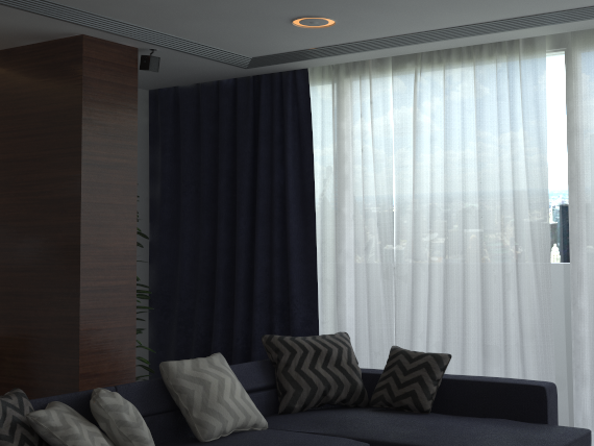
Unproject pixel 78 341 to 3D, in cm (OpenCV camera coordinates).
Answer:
(-127, 69, 552)

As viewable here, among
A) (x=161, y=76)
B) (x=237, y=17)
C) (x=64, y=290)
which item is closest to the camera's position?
(x=237, y=17)

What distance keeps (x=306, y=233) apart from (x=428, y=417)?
1977 millimetres

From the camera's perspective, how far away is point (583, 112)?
544cm

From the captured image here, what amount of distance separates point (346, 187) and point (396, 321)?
1.02 metres

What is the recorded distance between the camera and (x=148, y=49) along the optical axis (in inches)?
236

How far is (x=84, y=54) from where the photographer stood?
220 inches

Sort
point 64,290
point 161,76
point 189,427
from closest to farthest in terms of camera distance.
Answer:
point 189,427
point 64,290
point 161,76

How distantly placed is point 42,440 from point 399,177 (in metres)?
3.16

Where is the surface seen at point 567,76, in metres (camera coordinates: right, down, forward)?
(1.69, -0.92, 5.63)

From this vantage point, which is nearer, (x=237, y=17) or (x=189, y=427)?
(x=189, y=427)

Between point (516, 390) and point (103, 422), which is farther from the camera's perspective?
point (516, 390)

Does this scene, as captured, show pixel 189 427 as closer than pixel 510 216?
Yes

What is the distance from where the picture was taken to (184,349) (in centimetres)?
723

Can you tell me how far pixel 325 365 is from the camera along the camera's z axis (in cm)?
545

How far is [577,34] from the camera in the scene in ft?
18.0

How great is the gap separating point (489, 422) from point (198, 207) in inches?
124

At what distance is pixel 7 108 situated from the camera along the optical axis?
596 centimetres

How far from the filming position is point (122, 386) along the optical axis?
4492 millimetres

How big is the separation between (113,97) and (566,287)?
10.0 ft

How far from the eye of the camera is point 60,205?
5644 millimetres

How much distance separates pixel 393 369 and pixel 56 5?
9.03 ft

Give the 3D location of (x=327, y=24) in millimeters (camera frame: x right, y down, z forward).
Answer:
(178, -1152, 5299)
